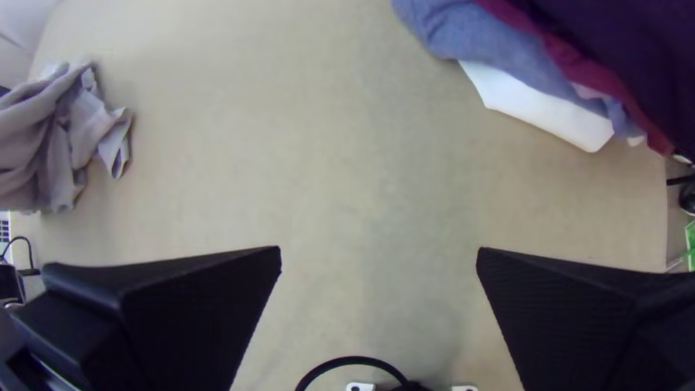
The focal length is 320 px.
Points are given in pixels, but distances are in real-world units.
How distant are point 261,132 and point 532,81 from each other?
0.754 ft

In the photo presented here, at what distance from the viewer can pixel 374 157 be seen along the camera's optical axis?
0.255 metres

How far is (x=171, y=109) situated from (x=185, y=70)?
0.152 feet

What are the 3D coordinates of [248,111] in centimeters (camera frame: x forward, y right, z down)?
(28.3, -9.4, -7.7)

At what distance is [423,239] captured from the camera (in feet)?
0.800

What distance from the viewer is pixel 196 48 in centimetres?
30.5

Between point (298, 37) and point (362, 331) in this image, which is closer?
point (362, 331)

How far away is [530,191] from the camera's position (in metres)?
0.226

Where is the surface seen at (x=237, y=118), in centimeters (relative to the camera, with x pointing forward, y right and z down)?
(28.6, -10.6, -7.2)

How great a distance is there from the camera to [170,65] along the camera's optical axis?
1.027 feet

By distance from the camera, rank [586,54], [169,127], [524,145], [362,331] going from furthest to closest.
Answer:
[169,127] > [362,331] > [524,145] > [586,54]

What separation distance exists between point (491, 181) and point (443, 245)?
64 millimetres

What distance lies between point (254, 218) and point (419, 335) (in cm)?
17.3

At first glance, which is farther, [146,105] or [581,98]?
[146,105]

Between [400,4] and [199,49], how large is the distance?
22.4 cm

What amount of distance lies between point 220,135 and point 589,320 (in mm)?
309

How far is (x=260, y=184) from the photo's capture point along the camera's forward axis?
0.906ft

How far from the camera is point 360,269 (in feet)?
0.832

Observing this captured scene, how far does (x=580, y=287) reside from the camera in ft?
0.167

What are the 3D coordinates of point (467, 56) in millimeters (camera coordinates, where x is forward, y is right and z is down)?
(211, 89, -104)

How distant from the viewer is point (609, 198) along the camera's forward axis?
0.208 meters

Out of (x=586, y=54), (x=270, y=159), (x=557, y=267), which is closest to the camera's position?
(x=557, y=267)

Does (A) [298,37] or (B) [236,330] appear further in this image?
(A) [298,37]
